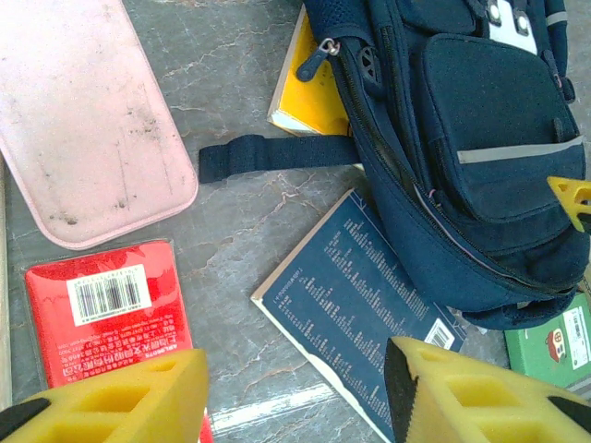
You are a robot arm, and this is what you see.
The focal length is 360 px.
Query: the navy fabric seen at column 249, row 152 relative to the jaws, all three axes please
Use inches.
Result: 1.3 inches left, then 0.2 inches up, then 7.2 inches forward.
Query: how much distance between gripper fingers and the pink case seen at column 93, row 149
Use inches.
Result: 6.8 inches.
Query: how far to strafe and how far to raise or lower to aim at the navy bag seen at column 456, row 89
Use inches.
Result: 4.9 inches right, then 1.7 inches up.
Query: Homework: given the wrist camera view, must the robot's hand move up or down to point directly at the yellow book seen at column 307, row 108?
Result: Up.
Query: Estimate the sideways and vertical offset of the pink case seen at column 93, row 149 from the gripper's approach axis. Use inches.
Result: 4.5 inches left, then 0.8 inches up.
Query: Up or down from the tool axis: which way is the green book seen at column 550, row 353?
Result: Down.
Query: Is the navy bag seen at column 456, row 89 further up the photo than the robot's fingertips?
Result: Yes.
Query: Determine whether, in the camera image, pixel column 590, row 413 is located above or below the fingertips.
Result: Below.
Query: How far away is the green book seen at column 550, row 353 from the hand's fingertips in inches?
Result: 16.6 inches.
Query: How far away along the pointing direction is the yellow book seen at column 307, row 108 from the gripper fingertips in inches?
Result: 8.7 inches.
